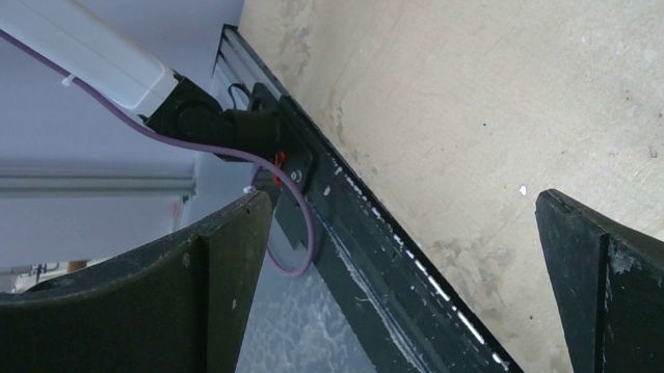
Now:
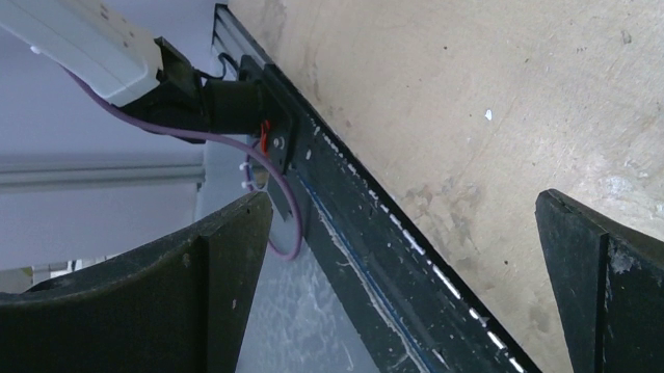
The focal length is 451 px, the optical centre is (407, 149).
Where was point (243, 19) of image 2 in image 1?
[257, 46]
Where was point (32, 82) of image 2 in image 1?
[32, 88]
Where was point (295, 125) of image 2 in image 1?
[315, 161]
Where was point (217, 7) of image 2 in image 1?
[225, 28]
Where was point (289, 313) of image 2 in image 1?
[292, 337]
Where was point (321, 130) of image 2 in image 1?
[343, 171]
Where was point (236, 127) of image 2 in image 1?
[252, 151]
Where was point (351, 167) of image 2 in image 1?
[375, 211]
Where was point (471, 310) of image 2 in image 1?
[494, 354]
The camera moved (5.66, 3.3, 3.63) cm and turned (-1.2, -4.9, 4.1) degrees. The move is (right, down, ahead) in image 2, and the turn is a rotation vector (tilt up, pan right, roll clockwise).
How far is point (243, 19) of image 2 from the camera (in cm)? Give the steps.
Same point in image 1: (257, 46)
Lens distortion: small
Corrected for the turn = (257, 46) rotated by (1.2, 4.9, -4.1) degrees = (291, 48)
Disparity in x = 291 - 243 = 48 px
Pixels from centre = 291 - 407 = -116 px
Depth = (focal length × move right - pixels from centre × move ahead) / disparity = (451 × 5.66 - (-116) × 3.63) / 48 = (2552.66 - (-421.08)) / 48 = 2973.74 / 48 = 62.0 cm
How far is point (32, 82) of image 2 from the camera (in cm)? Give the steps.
Same point in image 1: (32, 88)
Lens distortion: too large to triangulate
Depth ≈ 64.2 cm
